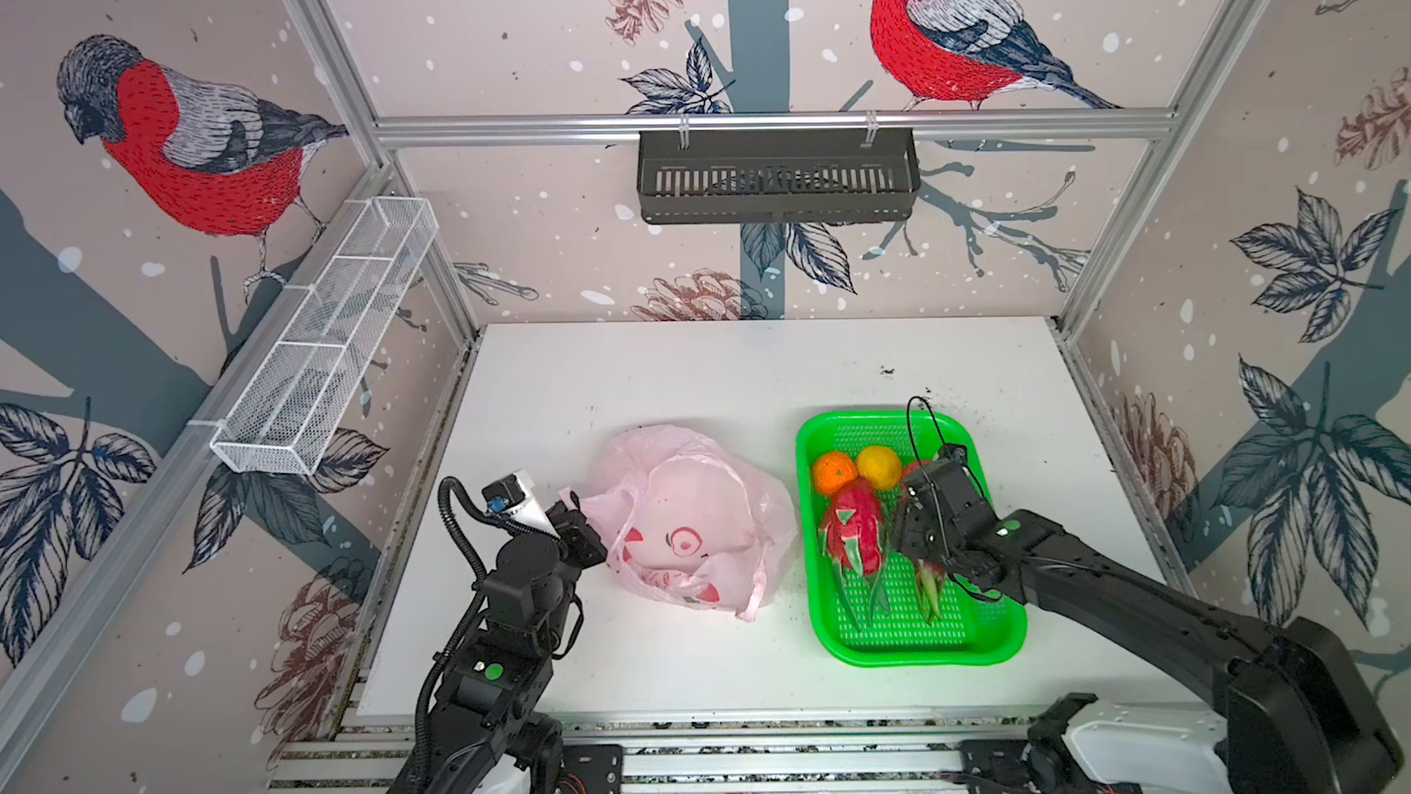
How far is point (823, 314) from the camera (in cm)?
128.0
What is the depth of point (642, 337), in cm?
127.4
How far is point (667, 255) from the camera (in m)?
1.187
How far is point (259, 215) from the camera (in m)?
0.770
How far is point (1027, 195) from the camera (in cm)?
108.8
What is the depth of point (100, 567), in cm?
54.2
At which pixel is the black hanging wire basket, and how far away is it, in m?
(868, 173), 0.974 m
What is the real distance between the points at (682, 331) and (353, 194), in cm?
59.4
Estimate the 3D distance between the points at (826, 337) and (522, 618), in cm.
82.1
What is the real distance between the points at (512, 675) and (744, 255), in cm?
82.0
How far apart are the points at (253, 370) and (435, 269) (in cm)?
49.8
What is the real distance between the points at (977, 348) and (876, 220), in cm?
32.4
